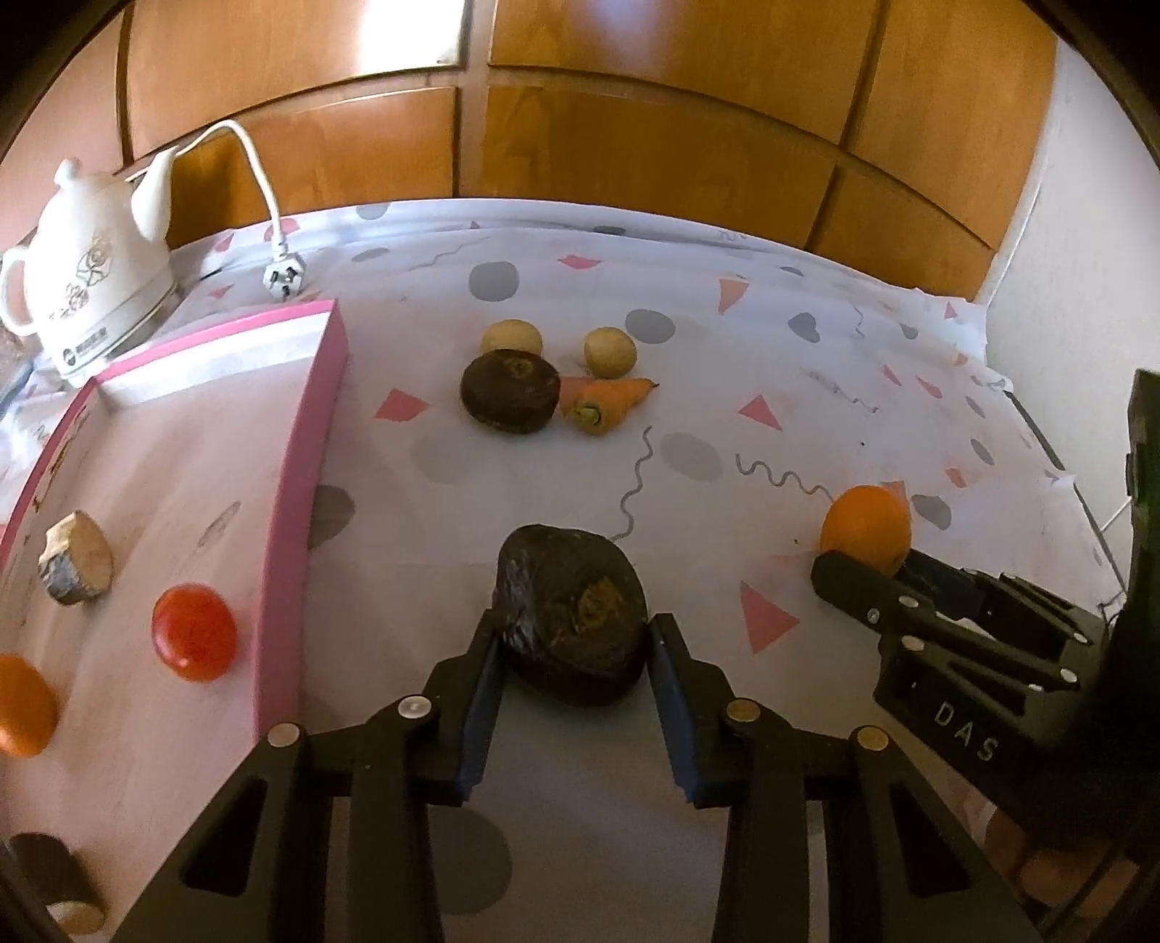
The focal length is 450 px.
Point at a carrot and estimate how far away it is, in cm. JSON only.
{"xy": [602, 407], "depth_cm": 18.2}
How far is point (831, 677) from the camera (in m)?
0.131
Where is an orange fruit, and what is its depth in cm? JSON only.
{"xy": [868, 521], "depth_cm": 14.1}
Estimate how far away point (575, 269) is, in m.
0.254
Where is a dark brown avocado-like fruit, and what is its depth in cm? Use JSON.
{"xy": [570, 607], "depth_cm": 10.6}
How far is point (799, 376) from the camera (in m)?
0.256
